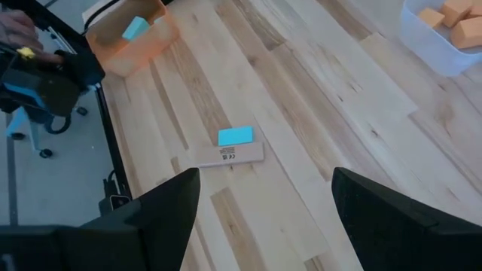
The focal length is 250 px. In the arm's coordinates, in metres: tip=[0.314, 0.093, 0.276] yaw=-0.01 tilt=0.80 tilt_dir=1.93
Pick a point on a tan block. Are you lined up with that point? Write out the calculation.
Tan block: pixel (465, 35)
Where the gripper would land, going straight down: (317, 216)
Offset right in the picture: about 0.231 m
Offset up in the picture: about 0.241 m
Picture right, in the arm's axes = (cos(yaw), sin(yaw)) = (cos(-0.01), sin(-0.01)) = (1.000, -0.010)
Picture up, in the arm's axes = (-sin(yaw), cos(yaw)) = (0.010, 1.000)
Move = offset right * picture right + offset up * picture up = 0.231 * (1.000, -0.010) + 0.241 * (0.010, 1.000) = (0.233, 0.239) m
Goal = tip + move = (0.314, 0.093) + (0.233, 0.239) = (0.547, 0.332) m
Distance to move = sqrt(0.233^2 + 0.239^2) = 0.334 m
Lined up (within 0.02 m)? 0.334 >= 0.02, so no
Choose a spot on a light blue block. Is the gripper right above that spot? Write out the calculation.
Light blue block: pixel (236, 135)
Where the gripper would land, going straight down: (317, 216)
Offset right in the picture: about -0.120 m
Offset up in the picture: about 0.134 m
Picture right, in the arm's axes = (cos(yaw), sin(yaw)) = (cos(-0.01), sin(-0.01)) = (1.000, -0.010)
Picture up, in the arm's axes = (-sin(yaw), cos(yaw)) = (0.010, 1.000)
Move = offset right * picture right + offset up * picture up = -0.120 * (1.000, -0.010) + 0.134 * (0.010, 1.000) = (-0.119, 0.135) m
Goal = tip + move = (0.314, 0.093) + (-0.119, 0.135) = (0.195, 0.228) m
Distance to move = sqrt((-0.119)^2 + 0.135^2) = 0.180 m
Lined up (within 0.02 m)? 0.180 >= 0.02, so no
